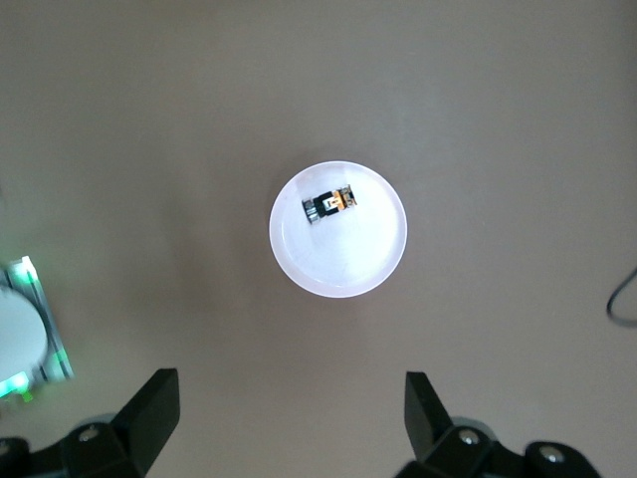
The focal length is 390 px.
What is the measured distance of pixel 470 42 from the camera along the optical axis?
482 mm

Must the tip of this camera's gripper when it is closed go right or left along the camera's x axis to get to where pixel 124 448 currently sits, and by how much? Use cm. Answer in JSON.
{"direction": "left", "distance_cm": 4.6}

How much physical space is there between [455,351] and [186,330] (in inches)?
15.72

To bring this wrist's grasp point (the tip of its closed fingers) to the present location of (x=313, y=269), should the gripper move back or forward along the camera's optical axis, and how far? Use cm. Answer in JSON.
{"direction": "forward", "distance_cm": 38.3}

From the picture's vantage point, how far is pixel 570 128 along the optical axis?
48.7 cm

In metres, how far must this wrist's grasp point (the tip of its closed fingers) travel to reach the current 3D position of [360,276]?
0.38

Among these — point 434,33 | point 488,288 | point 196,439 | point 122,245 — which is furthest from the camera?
point 196,439

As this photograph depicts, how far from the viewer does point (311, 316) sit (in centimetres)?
56.2

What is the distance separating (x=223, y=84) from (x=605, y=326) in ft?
2.03

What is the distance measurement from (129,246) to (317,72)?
14.51 inches

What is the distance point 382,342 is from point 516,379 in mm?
198

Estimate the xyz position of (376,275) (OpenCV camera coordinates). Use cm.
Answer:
(7.7, 4.8, 53.2)

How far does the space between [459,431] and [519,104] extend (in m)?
0.49

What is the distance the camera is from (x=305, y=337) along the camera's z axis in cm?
56.8

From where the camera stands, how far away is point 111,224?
56.9cm

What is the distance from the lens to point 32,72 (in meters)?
0.54

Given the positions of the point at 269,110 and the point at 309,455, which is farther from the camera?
the point at 309,455

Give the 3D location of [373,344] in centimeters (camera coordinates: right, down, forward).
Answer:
(7.7, 15.0, 56.0)

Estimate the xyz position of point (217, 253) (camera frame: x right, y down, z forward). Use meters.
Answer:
(-0.150, 0.019, 0.561)

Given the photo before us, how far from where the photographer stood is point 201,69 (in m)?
0.52

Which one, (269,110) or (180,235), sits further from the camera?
(180,235)

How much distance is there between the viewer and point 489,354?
54.6 centimetres

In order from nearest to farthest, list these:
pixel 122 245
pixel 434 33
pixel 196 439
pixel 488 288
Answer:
pixel 434 33 < pixel 488 288 < pixel 122 245 < pixel 196 439

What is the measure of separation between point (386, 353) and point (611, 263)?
32.6cm

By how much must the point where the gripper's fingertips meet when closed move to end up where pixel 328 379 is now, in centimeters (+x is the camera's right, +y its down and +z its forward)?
(2.3, 14.9, 41.2)

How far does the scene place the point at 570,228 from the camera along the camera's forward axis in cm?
50.8

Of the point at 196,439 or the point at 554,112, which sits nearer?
the point at 554,112
